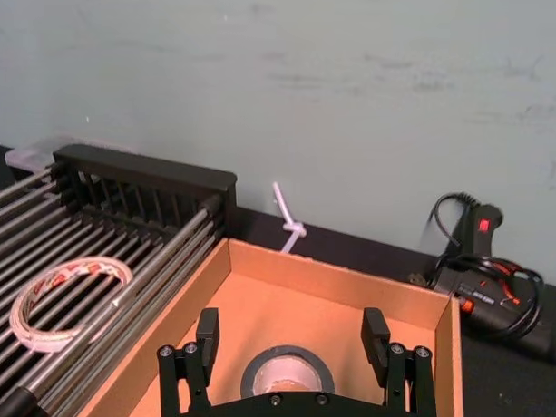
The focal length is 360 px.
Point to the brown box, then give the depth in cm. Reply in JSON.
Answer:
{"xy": [331, 279], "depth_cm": 30.3}

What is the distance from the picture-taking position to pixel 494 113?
0.947 ft

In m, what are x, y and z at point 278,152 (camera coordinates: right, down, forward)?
(0.000, -0.061, 0.392)

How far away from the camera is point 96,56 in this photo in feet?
1.410

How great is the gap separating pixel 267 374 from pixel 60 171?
303 mm

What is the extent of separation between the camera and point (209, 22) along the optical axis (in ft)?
1.144

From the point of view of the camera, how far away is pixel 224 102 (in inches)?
15.28

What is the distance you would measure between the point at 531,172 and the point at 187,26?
0.349m

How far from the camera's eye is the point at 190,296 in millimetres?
283

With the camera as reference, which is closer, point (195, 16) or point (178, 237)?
point (178, 237)

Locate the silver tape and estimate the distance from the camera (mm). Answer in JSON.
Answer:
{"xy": [287, 374], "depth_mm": 249}

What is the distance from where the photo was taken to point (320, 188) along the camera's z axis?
392 mm

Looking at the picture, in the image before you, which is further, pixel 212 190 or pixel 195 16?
pixel 195 16

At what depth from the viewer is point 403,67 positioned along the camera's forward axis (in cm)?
29.9

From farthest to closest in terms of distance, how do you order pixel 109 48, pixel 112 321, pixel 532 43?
pixel 109 48, pixel 532 43, pixel 112 321

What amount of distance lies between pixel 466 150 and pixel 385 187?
0.263 feet

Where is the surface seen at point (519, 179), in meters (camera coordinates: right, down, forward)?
(0.209, -0.025, 0.306)

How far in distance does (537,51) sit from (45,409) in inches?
15.13

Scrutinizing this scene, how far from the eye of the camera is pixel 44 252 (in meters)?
0.361

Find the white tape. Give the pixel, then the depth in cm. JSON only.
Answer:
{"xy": [66, 300], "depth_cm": 29.9}
